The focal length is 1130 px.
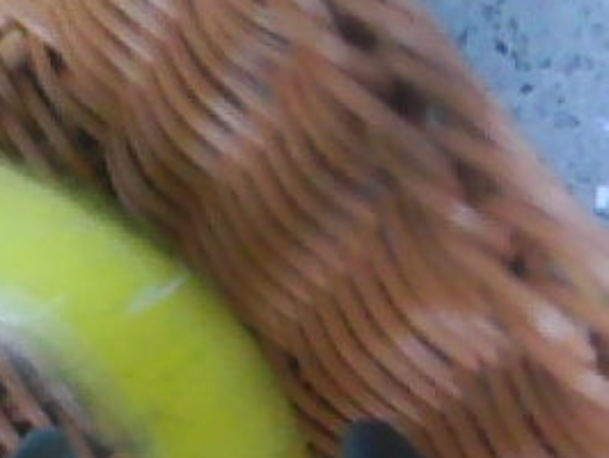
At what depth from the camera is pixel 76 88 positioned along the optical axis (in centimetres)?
17.5

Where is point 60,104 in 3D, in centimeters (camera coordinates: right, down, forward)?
(-3.9, -2.0, 17.8)

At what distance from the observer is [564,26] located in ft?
0.641

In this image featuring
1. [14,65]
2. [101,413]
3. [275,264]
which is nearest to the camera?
[101,413]

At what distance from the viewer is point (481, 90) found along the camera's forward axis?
125 mm

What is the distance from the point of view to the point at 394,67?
125 mm

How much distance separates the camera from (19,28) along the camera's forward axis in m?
0.179

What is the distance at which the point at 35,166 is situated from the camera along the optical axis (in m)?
0.179

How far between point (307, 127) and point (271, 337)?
0.121 ft

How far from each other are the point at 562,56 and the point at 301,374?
0.248 ft

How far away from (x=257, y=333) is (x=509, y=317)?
4.6 centimetres

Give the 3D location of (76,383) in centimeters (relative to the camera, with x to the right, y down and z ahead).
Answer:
(-2.5, 1.7, 12.2)

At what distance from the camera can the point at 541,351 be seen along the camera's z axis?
12.4cm

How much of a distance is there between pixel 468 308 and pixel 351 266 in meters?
0.018

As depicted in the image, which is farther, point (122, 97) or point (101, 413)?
point (122, 97)

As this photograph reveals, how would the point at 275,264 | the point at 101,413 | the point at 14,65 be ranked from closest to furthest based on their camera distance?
the point at 101,413 → the point at 275,264 → the point at 14,65

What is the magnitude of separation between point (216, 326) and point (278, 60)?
0.033 meters

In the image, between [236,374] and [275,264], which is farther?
[275,264]

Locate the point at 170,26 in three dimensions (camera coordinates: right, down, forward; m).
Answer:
(-0.018, -0.026, 0.147)

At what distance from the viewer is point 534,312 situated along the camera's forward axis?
0.123 metres

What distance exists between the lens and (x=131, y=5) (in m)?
0.150
